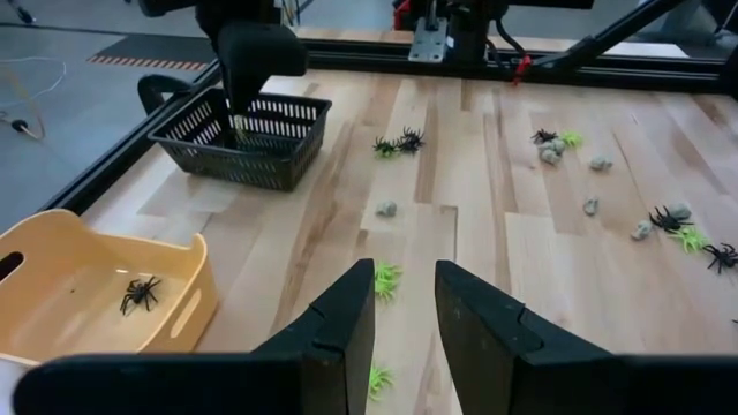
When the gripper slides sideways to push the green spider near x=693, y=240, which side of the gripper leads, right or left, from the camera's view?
right
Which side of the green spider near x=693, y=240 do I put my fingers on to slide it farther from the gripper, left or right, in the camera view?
left
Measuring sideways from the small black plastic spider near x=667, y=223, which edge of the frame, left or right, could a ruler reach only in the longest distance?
left
